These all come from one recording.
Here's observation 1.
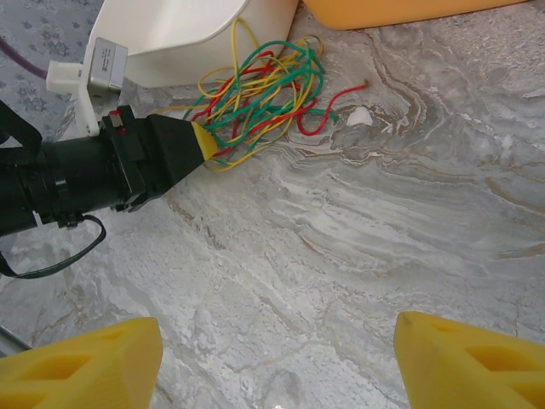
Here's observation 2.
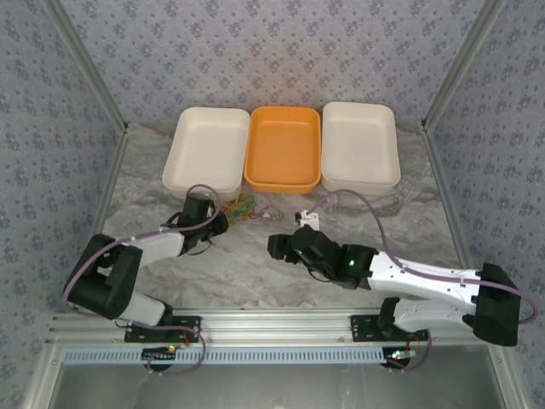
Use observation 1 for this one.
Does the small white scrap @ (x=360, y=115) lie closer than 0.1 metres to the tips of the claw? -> no
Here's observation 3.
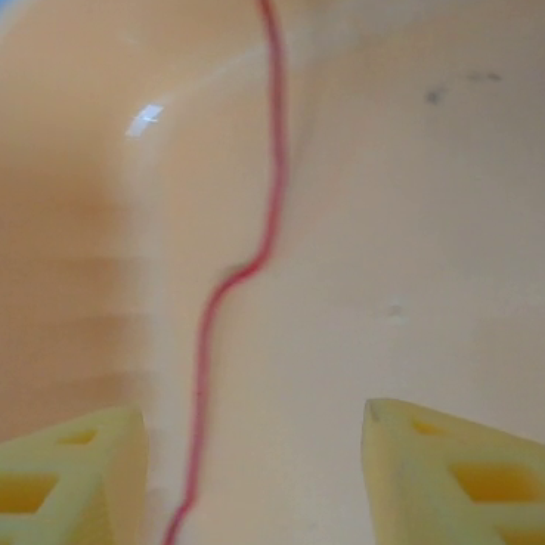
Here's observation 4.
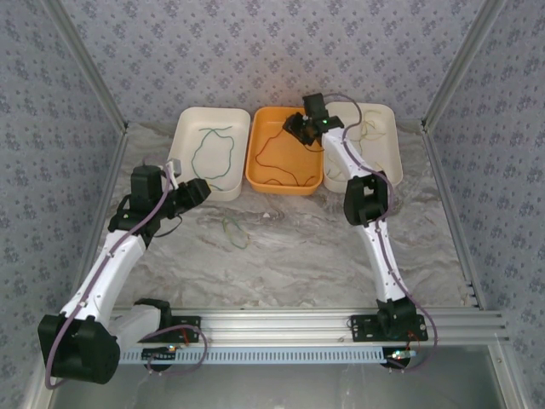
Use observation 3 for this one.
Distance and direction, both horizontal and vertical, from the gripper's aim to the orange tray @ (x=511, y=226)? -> right 0.064 metres, up 0.008 metres
